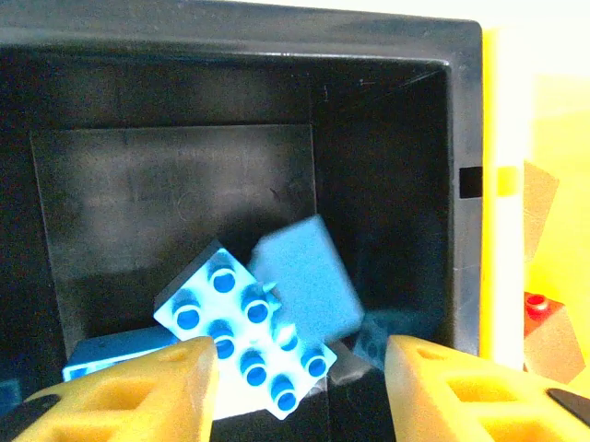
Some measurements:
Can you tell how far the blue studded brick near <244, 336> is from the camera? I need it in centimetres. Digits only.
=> 12.7
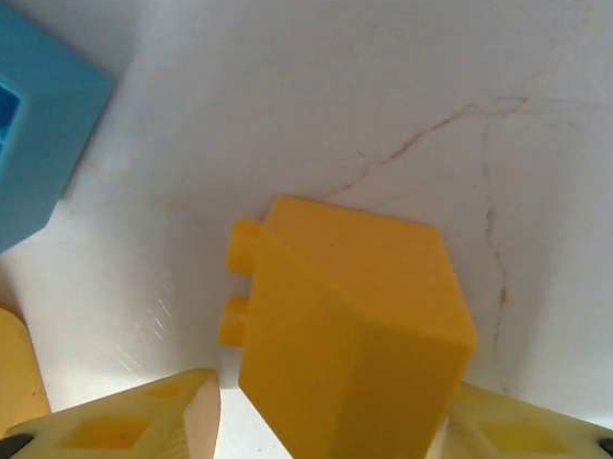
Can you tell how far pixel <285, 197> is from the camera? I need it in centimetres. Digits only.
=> 7.6
